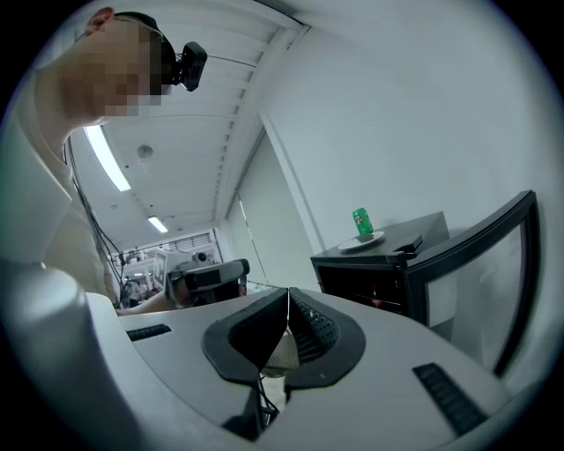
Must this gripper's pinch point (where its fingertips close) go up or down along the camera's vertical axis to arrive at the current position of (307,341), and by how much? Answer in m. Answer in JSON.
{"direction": "down", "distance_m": 0.034}

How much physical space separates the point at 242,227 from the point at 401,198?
289.1cm

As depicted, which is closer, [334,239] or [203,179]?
[334,239]

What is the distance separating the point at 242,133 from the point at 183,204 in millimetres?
2589

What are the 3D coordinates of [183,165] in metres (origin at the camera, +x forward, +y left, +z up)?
(1.896, 1.838, 1.051)

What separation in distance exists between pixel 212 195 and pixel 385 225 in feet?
11.960

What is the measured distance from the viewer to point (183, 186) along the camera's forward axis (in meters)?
2.371

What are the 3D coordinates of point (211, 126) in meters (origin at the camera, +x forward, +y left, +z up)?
(1.501, 1.080, 1.406)

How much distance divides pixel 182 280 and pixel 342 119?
36.70 inches

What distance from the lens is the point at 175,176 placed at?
2031 millimetres

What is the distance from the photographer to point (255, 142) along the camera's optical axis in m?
1.763

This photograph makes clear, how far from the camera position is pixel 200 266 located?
0.219m

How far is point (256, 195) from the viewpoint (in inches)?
81.38

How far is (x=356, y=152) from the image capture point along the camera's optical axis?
23.64 inches

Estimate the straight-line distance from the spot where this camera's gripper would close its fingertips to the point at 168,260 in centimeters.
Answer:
19.6

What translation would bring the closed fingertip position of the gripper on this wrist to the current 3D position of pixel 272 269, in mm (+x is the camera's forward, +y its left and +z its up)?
(2052, 237, -717)

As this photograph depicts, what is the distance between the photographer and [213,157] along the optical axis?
2.068m

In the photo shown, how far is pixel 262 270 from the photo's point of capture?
2556mm

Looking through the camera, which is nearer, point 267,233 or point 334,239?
point 334,239

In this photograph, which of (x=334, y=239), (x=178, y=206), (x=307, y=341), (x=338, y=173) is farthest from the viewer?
(x=178, y=206)

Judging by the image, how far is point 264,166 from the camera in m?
1.711

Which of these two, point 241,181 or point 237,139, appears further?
point 241,181

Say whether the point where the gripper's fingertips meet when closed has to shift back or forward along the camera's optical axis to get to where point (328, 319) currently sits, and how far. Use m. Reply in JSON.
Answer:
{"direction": "back", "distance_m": 0.036}

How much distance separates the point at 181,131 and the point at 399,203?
2.462m

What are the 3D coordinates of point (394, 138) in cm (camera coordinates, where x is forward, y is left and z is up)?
(43.3, -47.5, 38.1)

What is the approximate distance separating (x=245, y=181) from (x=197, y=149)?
0.989m

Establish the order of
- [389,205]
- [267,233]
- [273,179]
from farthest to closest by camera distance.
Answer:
[267,233] → [273,179] → [389,205]
